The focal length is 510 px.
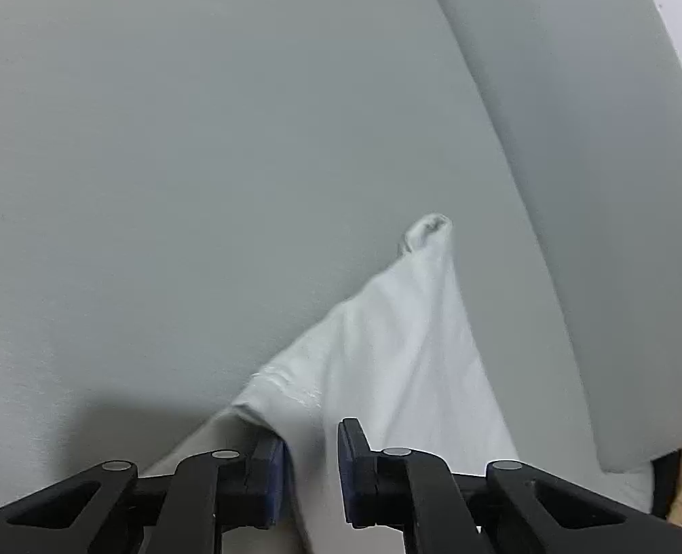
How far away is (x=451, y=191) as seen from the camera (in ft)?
1.23

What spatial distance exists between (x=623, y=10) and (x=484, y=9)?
17.0 cm

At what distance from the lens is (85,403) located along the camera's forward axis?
13.3cm

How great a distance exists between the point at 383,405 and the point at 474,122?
32.2 cm

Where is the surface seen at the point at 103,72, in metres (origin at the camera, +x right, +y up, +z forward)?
(-0.090, 0.080, 0.168)

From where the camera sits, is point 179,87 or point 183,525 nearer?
point 183,525

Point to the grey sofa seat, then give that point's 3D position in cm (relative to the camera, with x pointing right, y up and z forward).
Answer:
(115,104), at (-8.4, 6.6, 16.9)

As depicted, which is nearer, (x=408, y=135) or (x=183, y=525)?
(x=183, y=525)

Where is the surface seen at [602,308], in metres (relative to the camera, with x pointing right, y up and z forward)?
(0.314, -0.033, 0.550)

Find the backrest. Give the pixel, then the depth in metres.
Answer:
(590,138), 0.505 metres

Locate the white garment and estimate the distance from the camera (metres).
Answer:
(387, 348), 0.240 metres

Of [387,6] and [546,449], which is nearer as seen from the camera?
[387,6]

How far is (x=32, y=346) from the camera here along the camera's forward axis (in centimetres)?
12.6

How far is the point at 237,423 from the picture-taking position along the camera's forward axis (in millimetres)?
164

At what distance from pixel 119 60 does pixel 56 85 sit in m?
0.03

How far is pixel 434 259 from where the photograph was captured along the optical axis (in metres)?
0.30

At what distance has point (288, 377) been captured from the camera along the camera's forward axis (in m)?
0.18

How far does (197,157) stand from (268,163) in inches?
1.61

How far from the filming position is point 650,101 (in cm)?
48.0

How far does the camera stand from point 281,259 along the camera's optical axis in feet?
0.72
